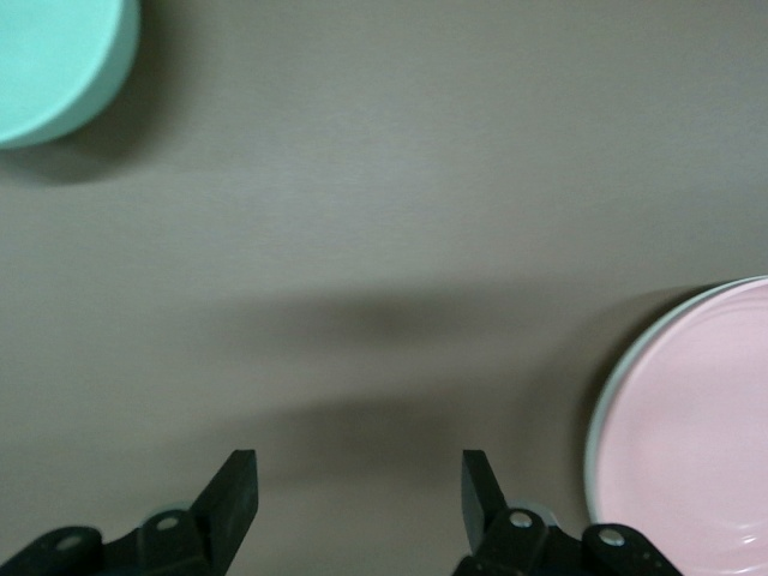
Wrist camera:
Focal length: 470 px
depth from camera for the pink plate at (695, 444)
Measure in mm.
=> ~264 mm
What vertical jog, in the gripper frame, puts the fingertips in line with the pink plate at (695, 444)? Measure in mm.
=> Down 33 mm
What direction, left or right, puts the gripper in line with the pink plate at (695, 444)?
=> Right
